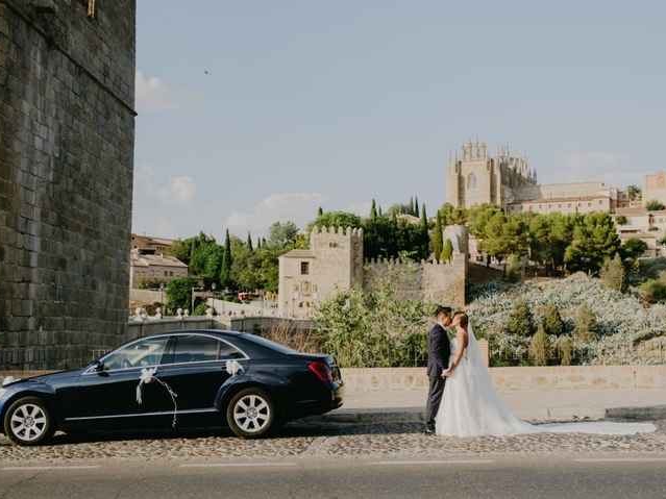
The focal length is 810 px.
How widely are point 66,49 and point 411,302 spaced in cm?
981

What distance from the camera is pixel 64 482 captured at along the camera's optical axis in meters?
6.81

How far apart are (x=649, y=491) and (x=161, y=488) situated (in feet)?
12.6

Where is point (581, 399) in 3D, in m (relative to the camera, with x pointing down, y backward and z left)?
(2.33, -12.56, -3.85)

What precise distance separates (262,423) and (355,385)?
552 centimetres

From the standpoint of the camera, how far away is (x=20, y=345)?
1440cm

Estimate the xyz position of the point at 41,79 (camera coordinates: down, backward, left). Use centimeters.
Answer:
(-318, -1508, 546)

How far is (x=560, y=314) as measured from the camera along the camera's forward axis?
5745 centimetres

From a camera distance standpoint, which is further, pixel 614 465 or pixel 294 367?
pixel 294 367

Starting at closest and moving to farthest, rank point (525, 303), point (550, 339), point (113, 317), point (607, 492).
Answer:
point (607, 492)
point (113, 317)
point (550, 339)
point (525, 303)

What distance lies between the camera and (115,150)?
19258 mm

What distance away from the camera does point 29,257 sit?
577 inches

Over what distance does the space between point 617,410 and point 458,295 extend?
2418 inches

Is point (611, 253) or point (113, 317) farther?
point (611, 253)

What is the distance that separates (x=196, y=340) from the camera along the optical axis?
362 inches

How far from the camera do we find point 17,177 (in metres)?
14.2

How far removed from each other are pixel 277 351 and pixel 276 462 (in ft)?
5.60

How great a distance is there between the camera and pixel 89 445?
29.1ft

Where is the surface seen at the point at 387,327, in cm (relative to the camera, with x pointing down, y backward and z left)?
(180, -1857, -125)

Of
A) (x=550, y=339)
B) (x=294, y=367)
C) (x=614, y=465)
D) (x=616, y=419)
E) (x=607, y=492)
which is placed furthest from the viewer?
(x=550, y=339)

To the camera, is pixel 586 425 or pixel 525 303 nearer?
pixel 586 425

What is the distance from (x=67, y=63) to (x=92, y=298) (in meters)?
5.08

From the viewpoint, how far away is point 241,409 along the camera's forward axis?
349 inches
